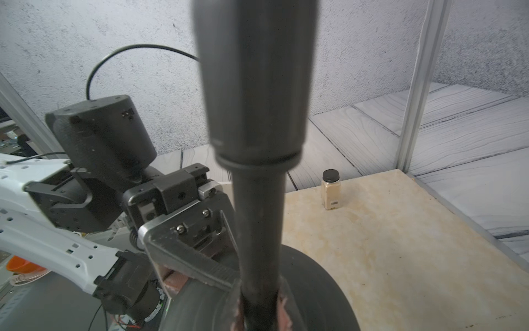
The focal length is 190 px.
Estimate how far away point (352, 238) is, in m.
0.457
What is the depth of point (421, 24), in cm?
44.6
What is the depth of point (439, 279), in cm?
35.5
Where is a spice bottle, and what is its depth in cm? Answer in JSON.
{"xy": [331, 199], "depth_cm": 52.7}
